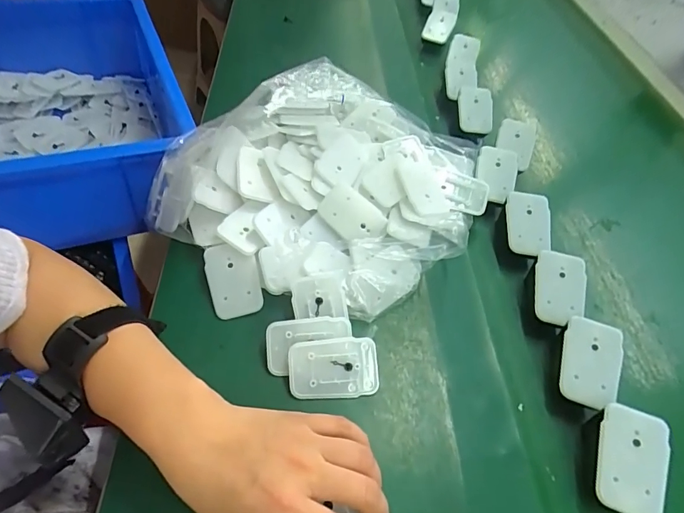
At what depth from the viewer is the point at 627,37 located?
2.451ft

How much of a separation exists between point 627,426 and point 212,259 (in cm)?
34.1

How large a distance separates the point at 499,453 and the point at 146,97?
0.628 m

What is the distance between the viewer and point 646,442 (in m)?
0.309

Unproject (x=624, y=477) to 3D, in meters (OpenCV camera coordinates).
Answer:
(0.189, 0.148, 0.301)

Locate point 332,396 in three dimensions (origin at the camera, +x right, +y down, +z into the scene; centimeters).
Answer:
(-0.8, 10.9, 33.0)

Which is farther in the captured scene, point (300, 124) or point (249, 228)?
point (300, 124)

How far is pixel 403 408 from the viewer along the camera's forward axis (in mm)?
334

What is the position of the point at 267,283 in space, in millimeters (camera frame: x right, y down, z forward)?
(-64, 23, 359)

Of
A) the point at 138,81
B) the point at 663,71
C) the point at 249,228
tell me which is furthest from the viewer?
the point at 663,71

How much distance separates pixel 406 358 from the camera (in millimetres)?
357

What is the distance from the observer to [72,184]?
1.437 feet

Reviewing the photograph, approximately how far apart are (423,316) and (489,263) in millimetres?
99

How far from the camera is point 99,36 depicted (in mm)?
592

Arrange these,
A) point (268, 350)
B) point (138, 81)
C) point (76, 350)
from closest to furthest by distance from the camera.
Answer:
point (76, 350) < point (268, 350) < point (138, 81)

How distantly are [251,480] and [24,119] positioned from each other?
637mm

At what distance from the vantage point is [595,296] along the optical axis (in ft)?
1.409

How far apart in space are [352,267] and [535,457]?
199mm

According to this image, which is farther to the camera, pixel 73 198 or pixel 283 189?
pixel 73 198

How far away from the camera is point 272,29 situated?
2.113ft

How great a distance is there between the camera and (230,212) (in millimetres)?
395

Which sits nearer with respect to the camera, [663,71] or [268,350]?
[268,350]

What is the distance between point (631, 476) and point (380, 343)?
0.188 metres
